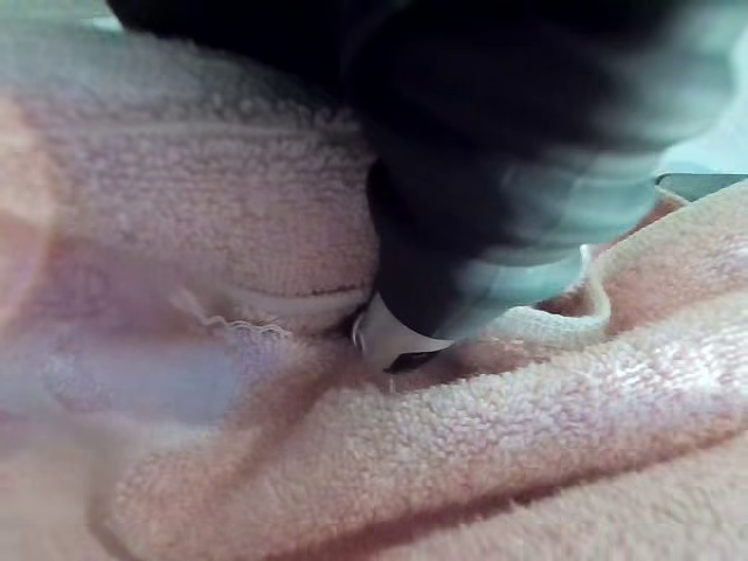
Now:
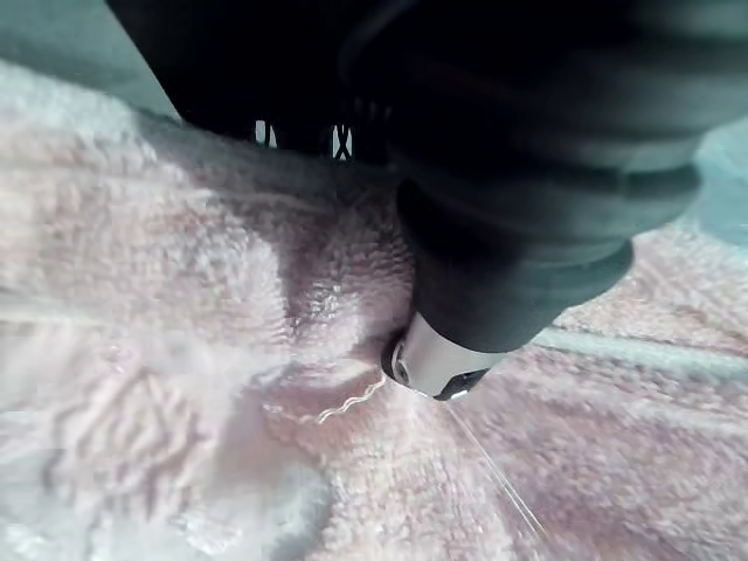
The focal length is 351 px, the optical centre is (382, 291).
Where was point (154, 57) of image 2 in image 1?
out of view
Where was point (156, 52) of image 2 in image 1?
out of view
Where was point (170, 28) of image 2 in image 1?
out of view
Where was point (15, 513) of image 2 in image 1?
out of view
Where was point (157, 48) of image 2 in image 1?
out of view
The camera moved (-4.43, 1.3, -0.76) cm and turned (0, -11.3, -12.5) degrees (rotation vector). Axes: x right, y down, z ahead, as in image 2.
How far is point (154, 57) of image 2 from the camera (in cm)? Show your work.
In image 1: out of view, so can't triangulate
Depth ≈ 12.4 cm
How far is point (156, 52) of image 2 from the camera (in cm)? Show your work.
In image 1: out of view, so can't triangulate
Depth ≈ 12.1 cm
